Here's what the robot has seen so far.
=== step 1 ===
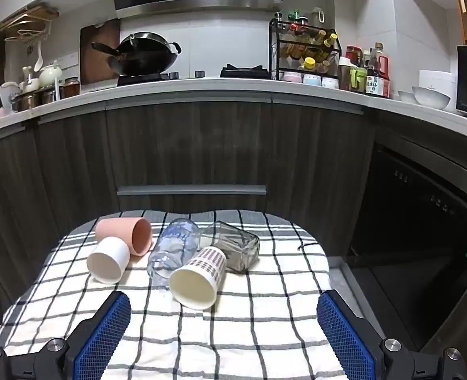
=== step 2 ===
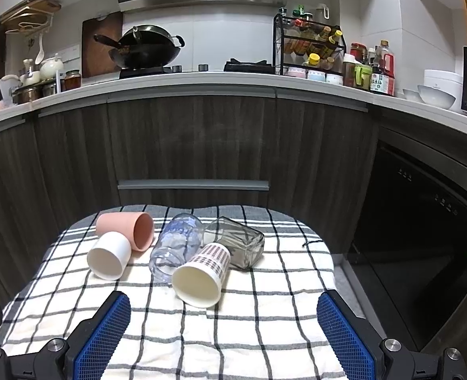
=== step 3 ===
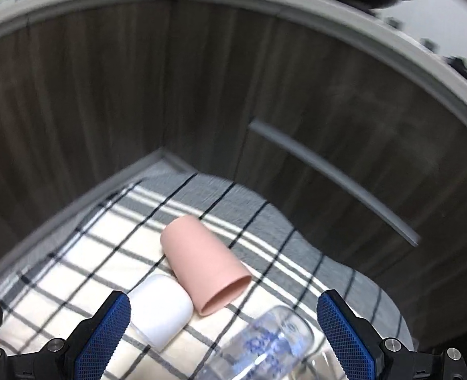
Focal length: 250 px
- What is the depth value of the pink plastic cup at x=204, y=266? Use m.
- 0.243 meters
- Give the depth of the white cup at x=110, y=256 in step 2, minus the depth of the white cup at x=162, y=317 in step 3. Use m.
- 0.143 meters
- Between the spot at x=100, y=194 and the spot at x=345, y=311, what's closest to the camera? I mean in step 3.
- The spot at x=345, y=311
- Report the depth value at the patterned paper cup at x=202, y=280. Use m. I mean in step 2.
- 0.318 meters
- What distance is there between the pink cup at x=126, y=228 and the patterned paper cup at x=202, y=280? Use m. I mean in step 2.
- 0.185 meters
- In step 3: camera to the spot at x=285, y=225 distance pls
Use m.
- 0.390 meters
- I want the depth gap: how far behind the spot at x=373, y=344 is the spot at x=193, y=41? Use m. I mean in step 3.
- 0.603 meters
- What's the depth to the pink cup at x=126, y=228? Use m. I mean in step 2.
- 0.410 meters
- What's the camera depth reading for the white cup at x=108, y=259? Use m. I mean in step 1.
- 0.353 meters
